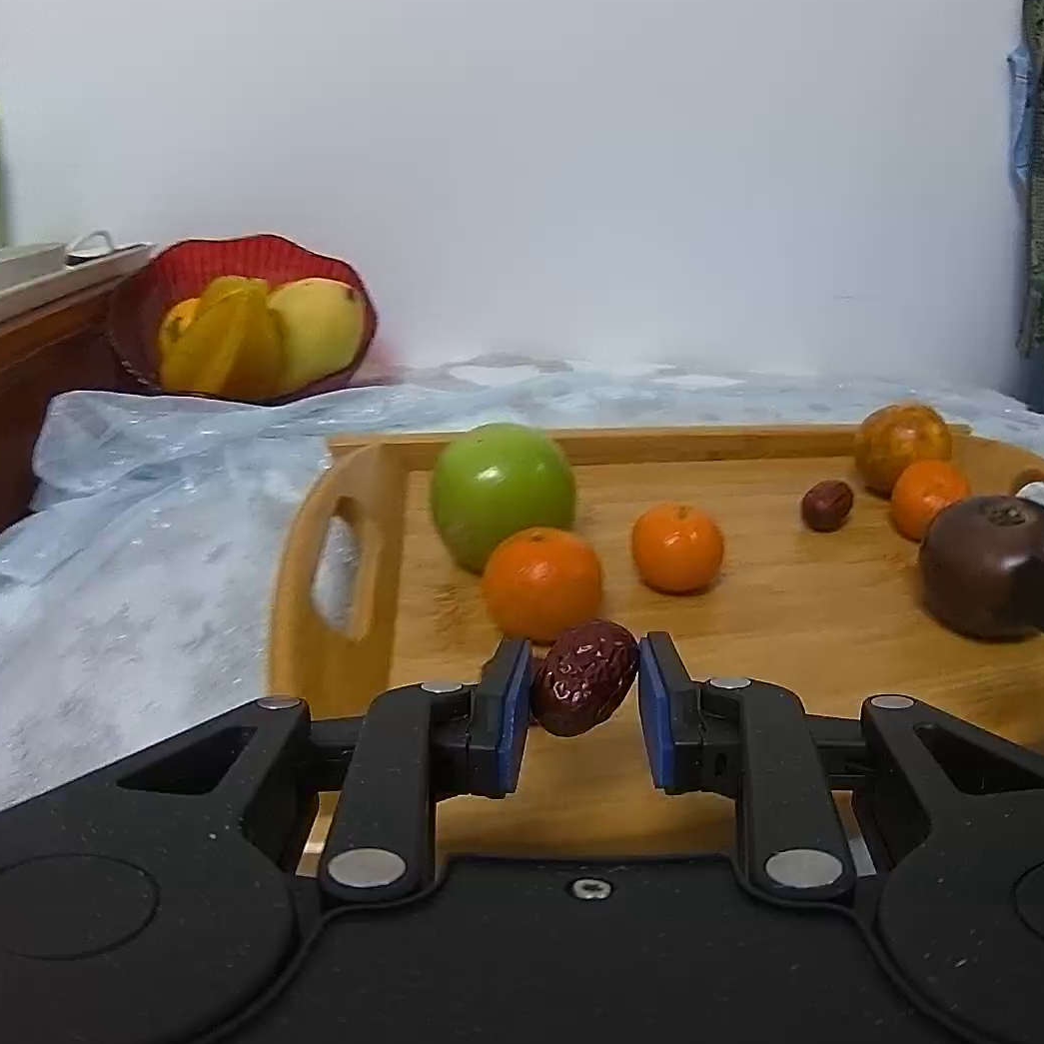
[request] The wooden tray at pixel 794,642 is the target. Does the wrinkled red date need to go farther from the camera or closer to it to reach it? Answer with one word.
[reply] farther
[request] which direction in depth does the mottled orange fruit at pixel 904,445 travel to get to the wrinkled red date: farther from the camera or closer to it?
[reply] closer
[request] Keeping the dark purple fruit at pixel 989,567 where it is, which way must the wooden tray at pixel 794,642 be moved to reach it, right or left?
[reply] right
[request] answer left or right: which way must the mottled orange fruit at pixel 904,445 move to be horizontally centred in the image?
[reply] left
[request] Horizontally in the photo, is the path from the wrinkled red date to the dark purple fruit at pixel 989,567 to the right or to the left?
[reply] right
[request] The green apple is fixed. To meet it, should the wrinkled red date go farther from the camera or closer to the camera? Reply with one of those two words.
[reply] farther
